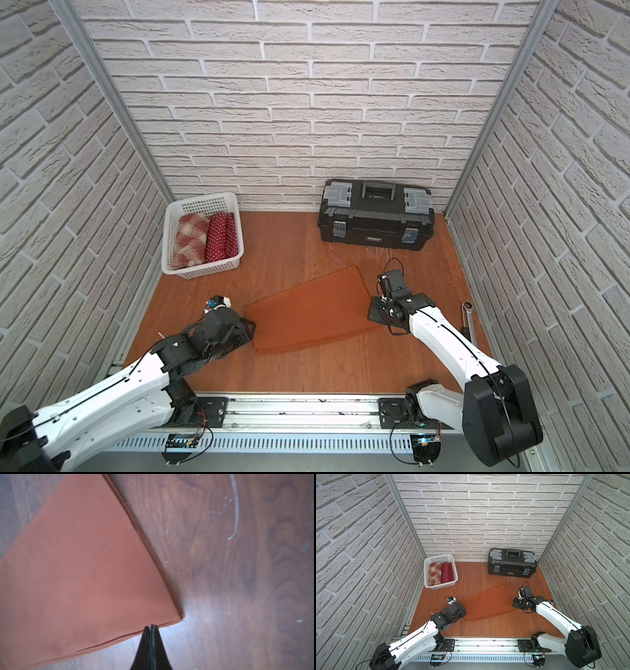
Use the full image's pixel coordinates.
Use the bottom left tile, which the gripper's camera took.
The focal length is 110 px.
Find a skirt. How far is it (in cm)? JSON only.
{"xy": [84, 575], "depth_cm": 17.6}
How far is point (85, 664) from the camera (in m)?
0.192
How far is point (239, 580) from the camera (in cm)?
13.0
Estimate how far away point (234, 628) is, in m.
0.136
